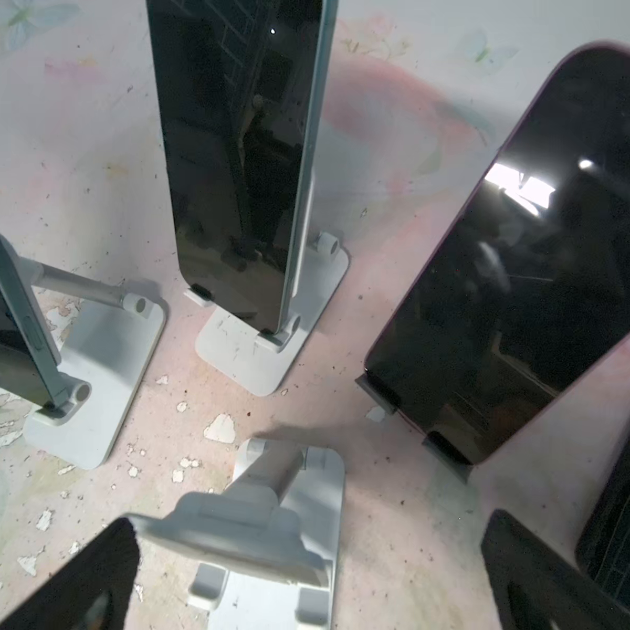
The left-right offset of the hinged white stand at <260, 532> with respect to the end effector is 1.4 cm to the left.
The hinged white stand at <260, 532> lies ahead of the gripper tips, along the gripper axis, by 1.3 cm.
